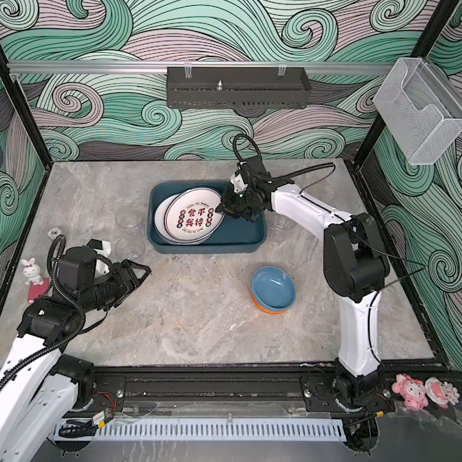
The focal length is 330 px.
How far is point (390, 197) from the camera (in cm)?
110.7
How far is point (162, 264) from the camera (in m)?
0.972
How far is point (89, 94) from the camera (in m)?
1.079
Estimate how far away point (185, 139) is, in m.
1.217
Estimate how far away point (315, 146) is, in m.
1.253
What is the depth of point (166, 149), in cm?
124.9
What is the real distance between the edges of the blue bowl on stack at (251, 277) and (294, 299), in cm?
12.0
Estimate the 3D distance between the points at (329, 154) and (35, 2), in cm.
110.3
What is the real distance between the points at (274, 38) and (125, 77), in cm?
46.4
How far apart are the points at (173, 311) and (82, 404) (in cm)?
29.2
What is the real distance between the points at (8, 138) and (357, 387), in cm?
112.0
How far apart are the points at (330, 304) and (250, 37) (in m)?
0.782
